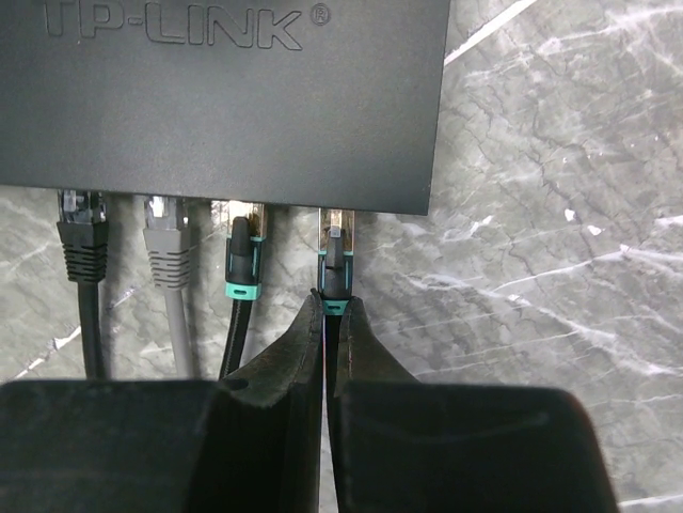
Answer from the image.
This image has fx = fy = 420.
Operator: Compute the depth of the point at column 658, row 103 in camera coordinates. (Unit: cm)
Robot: Roughly 14.0 cm.
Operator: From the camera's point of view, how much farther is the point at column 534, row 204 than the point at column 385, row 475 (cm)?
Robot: I'd say 11.9 cm.
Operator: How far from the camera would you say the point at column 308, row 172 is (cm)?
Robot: It's 12.0 cm away.
